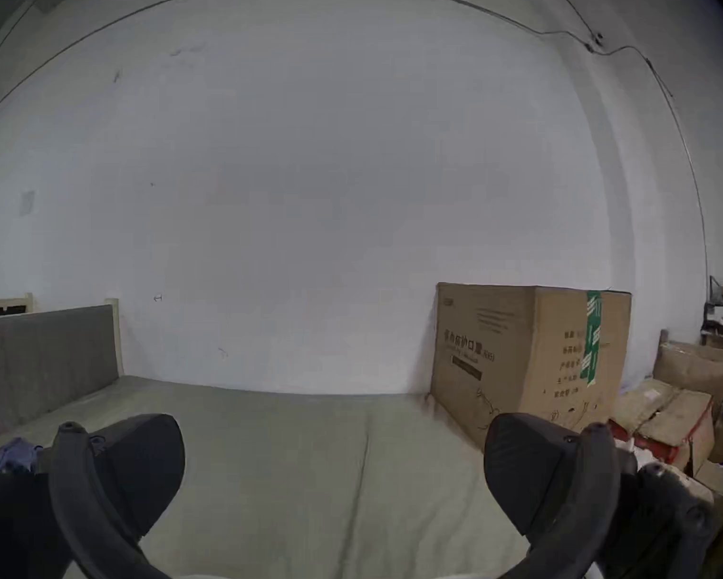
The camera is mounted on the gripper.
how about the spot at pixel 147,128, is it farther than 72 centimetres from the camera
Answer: yes
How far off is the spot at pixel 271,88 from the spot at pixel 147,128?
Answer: 70.2 centimetres
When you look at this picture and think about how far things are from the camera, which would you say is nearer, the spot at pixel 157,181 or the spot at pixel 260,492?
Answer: the spot at pixel 260,492
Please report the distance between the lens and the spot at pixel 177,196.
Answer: 98.5 centimetres
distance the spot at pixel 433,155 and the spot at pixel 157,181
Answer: 131.7 centimetres
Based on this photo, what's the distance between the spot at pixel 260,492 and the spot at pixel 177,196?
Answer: 119.9 centimetres
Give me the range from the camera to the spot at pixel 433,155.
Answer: 113.8 centimetres
